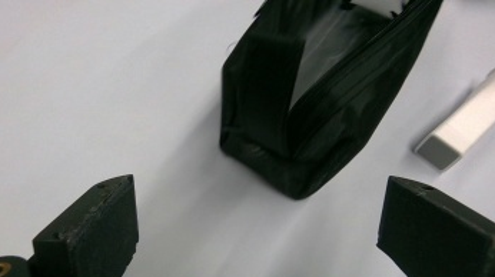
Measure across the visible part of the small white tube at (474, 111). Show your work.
Real size ~ 1.9 cm
Edge pixels: (465, 102), (490, 127)
Size in pixels = sqrt((490 - 465)**2 + (127 - 102)**2) = 35 px
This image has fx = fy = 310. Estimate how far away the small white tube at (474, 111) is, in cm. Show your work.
Depth = focal length * real size / size in pixels = 310 * 1.9 / 35 = 16.8 cm
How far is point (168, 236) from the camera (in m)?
0.148
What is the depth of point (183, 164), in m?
0.170
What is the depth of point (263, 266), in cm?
14.3
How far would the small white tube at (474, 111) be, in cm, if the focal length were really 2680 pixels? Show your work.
Depth = focal length * real size / size in pixels = 2680 * 1.9 / 35 = 145.5 cm
